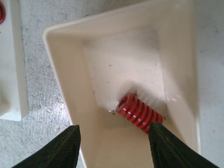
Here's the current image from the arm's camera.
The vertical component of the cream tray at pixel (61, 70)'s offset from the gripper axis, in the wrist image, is 3 centimetres up.
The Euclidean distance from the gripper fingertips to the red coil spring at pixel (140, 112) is 7 centimetres.
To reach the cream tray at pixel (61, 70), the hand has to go left.
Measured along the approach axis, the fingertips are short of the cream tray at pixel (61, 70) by 4 centimetres.
